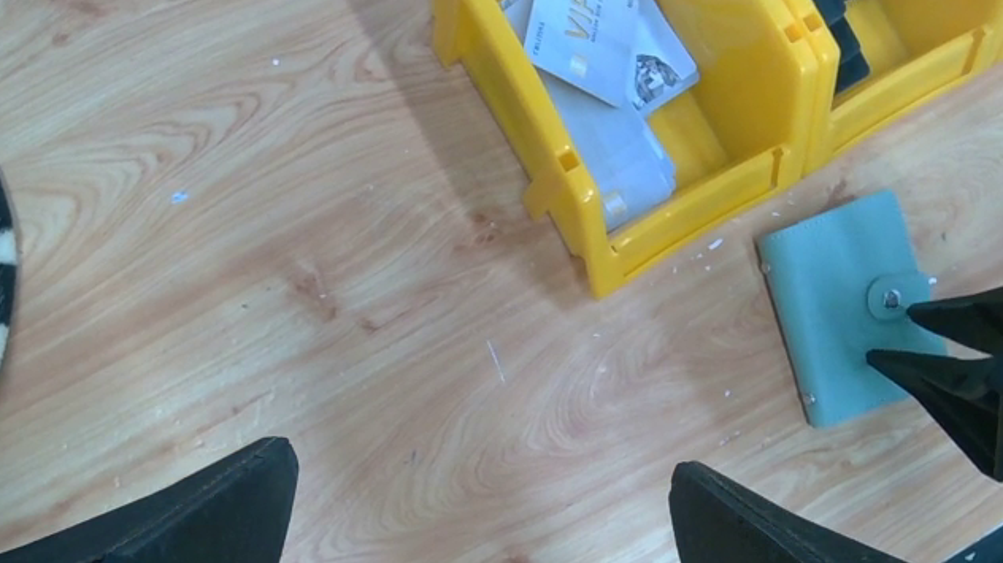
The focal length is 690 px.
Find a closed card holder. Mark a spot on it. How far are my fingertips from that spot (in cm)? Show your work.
Where the fingertips would meet: at (469, 465), depth ~ 14.9 cm
Closed card holder: at (835, 317), depth ~ 34.7 cm
Ahead = object depth - fingertip depth = 34.7 - 14.9 = 19.8 cm
Right of the fingertips ~ 18.6 cm
Down from the fingertips ~ -5.0 cm
Distance = sqrt(ahead**2 + right**2 + down**2) = sqrt(19.8**2 + 18.6**2 + (-5.0)**2) = 27.6 cm
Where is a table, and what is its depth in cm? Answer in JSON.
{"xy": [311, 183], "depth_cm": 33.9}
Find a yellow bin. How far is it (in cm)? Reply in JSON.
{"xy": [657, 221], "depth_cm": 31.0}
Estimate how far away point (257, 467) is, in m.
0.139
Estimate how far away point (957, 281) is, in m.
0.373
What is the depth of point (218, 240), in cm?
33.4
